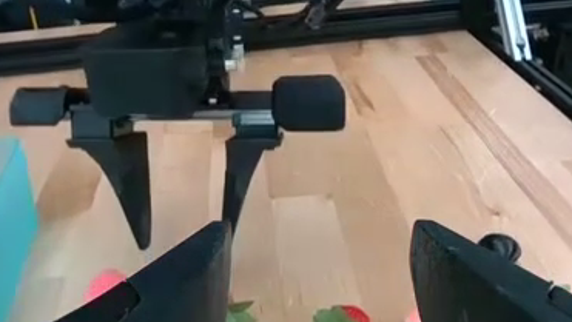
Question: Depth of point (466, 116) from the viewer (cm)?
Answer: Point (466, 116) sits about 47.2 cm away.

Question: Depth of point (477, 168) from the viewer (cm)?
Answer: Point (477, 168) sits about 40.3 cm away.

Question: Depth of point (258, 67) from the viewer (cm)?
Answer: Point (258, 67) sits about 59.6 cm away.

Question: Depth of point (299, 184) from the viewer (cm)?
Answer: Point (299, 184) sits about 40.1 cm away.

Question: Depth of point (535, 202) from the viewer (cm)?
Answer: Point (535, 202) sits about 36.4 cm away.

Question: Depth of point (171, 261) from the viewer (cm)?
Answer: Point (171, 261) sits about 8.4 cm away.

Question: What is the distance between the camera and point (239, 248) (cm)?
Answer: 34.4 cm from the camera.

